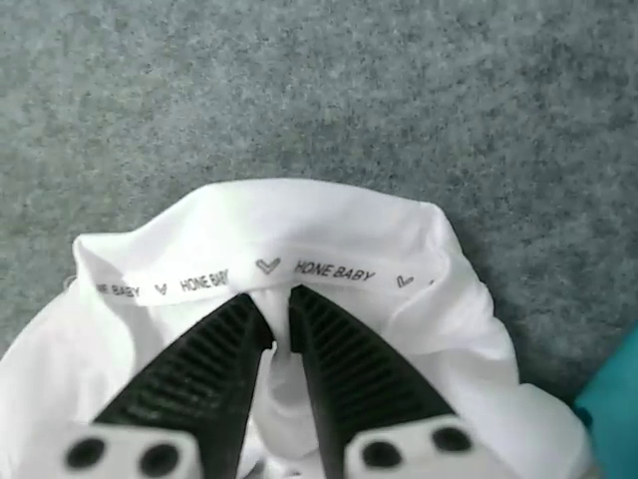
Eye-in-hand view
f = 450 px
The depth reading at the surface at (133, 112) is 0.159m.
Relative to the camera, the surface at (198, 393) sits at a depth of 0.089m.
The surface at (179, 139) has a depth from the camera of 0.157m.
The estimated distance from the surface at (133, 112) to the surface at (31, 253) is 0.066m.
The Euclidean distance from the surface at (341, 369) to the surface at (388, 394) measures 0.012m.
